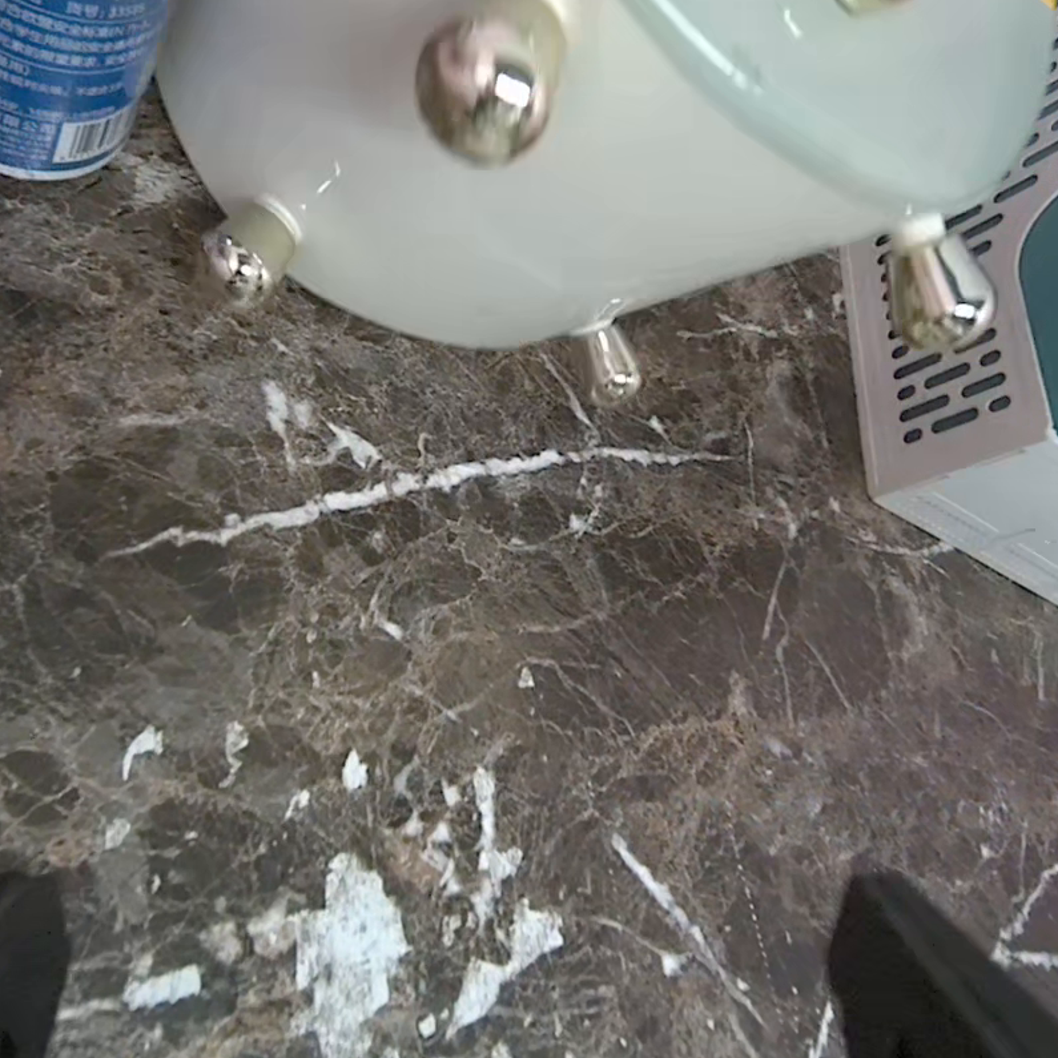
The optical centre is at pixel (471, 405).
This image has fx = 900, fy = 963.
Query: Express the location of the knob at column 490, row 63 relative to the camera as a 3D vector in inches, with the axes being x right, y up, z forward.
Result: [0.3, 2.3, 6.4]
